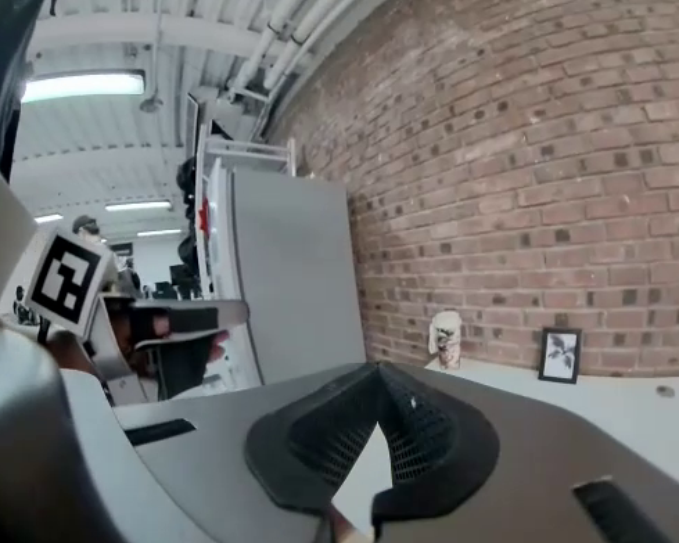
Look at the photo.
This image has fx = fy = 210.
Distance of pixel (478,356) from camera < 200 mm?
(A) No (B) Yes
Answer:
A
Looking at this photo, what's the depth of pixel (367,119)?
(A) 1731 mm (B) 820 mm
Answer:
B
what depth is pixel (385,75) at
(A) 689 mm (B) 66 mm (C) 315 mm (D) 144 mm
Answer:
A
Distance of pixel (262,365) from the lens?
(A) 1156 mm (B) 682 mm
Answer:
B
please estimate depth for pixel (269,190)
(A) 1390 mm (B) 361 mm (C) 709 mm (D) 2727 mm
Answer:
C
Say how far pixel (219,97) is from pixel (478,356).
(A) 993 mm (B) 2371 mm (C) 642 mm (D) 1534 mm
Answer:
B
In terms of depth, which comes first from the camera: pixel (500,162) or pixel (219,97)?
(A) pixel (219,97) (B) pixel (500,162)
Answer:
B
